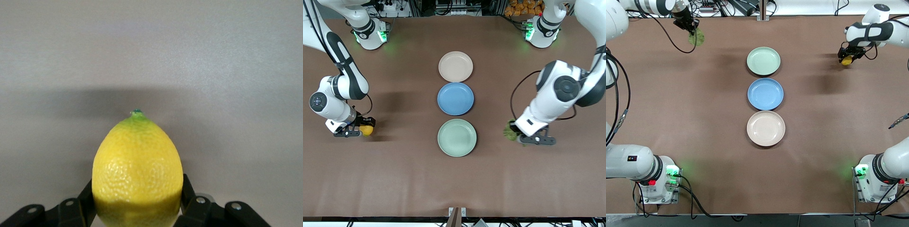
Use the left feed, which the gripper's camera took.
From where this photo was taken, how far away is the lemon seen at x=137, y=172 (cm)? It's 10.5 centimetres away.
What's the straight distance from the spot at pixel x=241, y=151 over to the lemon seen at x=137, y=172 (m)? Somewhere around 0.116 metres.
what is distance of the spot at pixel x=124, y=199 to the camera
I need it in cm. I'd estimate 10.3 centimetres.
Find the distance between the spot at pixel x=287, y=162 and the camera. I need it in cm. Somewhere near 17.2 centimetres.
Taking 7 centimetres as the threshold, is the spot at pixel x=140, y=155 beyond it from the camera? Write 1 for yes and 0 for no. 1
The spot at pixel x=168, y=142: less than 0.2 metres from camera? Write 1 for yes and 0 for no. 1
